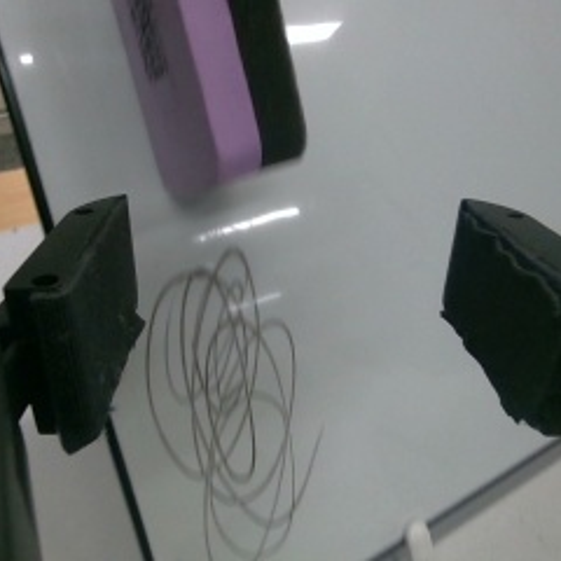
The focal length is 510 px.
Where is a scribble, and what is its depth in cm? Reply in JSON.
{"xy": [223, 412], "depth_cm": 18.6}
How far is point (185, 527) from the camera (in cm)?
18.5
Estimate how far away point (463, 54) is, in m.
0.222
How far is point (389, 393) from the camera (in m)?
0.222
